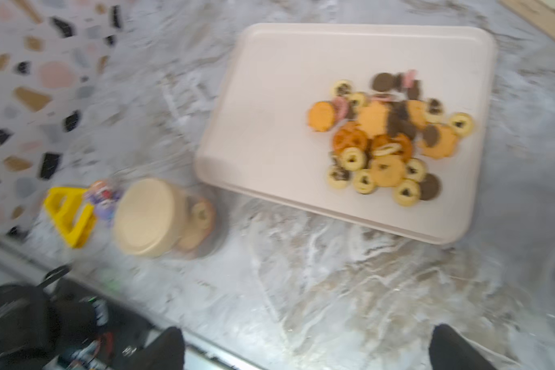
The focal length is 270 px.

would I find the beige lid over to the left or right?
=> left
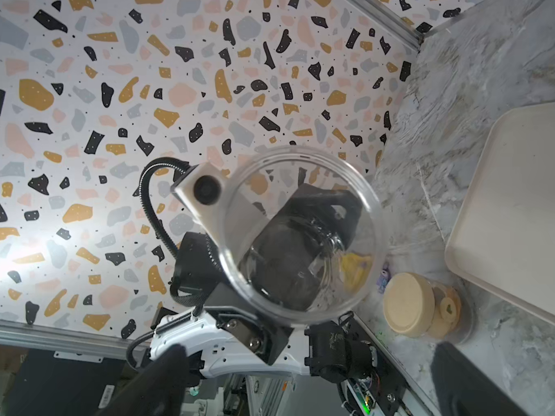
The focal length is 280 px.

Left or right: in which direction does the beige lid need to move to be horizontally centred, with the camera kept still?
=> left
